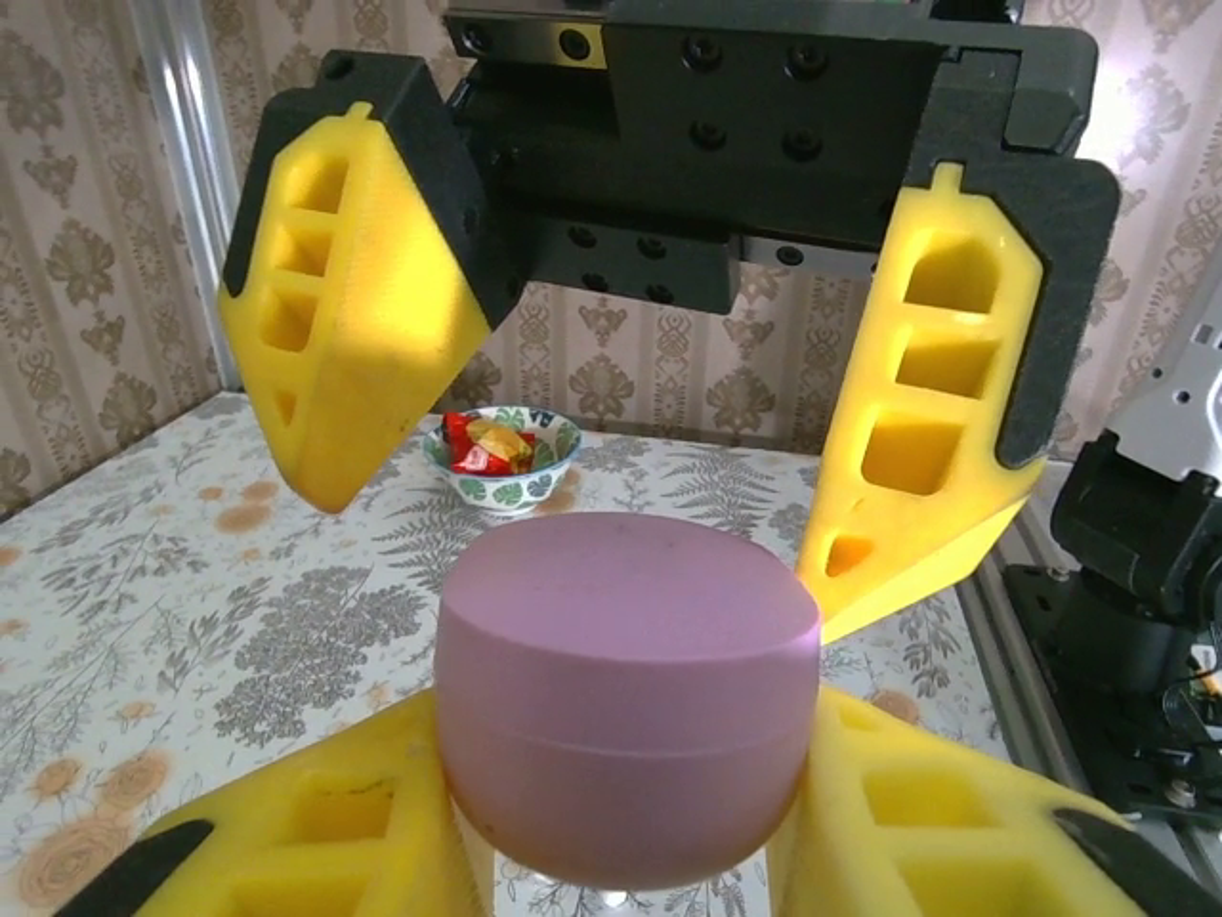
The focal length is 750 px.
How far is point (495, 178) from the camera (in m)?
0.159
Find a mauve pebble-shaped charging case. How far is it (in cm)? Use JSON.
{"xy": [625, 663], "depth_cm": 5.9}
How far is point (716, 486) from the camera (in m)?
0.637
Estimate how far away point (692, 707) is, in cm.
6.0
